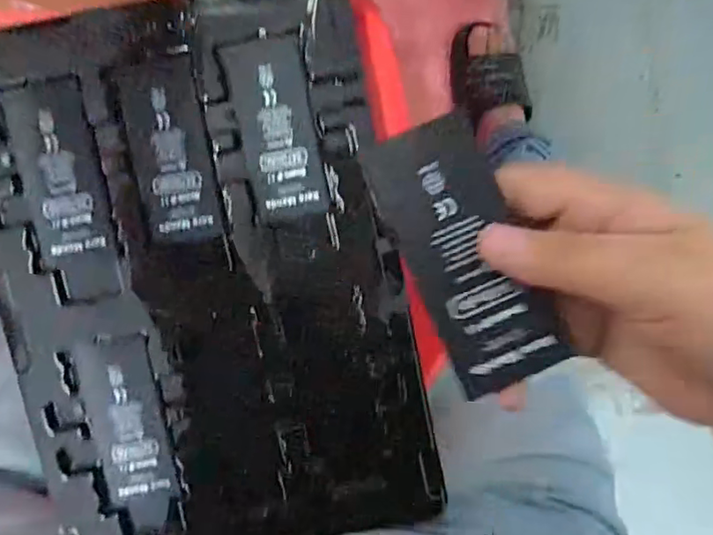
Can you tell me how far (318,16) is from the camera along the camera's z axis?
315 mm

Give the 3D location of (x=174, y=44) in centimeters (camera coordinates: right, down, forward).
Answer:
(-9.9, -12.2, 31.6)

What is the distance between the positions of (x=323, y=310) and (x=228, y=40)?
16.1 centimetres

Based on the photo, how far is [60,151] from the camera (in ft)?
1.053

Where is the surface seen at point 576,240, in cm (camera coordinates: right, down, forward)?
(7.2, -0.9, 19.1)

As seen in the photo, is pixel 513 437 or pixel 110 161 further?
pixel 513 437

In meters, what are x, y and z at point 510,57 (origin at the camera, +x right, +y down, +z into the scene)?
(0.214, -0.291, 0.802)

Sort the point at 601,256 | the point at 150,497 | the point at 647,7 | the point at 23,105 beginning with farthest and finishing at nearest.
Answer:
the point at 647,7
the point at 150,497
the point at 23,105
the point at 601,256

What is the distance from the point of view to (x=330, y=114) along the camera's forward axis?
1.076 feet

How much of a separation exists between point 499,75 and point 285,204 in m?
0.571

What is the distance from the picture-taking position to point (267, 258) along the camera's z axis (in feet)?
1.111

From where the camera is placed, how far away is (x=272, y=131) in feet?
1.074

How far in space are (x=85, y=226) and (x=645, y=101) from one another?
2.884ft

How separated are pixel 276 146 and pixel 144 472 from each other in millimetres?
208

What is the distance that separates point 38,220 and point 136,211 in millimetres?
54

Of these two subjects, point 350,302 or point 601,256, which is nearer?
point 601,256

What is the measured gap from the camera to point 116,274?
1.095 ft

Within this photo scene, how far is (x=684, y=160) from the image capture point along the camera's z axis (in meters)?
1.009

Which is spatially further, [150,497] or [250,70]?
[150,497]

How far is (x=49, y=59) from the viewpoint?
12.25 inches

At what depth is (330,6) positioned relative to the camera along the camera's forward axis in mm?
315

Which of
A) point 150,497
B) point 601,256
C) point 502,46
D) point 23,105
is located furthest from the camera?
point 502,46

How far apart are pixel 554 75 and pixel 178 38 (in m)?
0.859
